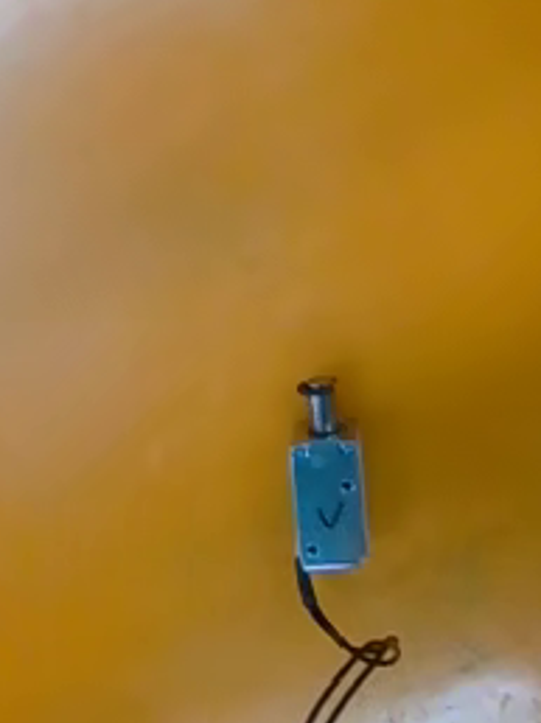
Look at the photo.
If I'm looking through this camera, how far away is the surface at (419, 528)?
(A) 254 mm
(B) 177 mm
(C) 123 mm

(B) 177 mm

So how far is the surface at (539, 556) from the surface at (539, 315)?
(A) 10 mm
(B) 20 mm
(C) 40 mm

(C) 40 mm

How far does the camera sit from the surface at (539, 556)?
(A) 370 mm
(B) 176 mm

(B) 176 mm

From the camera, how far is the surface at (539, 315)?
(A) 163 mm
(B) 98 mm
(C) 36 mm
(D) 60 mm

(A) 163 mm

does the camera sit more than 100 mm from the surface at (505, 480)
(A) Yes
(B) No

(A) Yes

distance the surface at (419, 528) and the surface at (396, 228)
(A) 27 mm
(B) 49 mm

(B) 49 mm

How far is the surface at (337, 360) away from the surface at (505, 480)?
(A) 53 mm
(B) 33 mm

(B) 33 mm

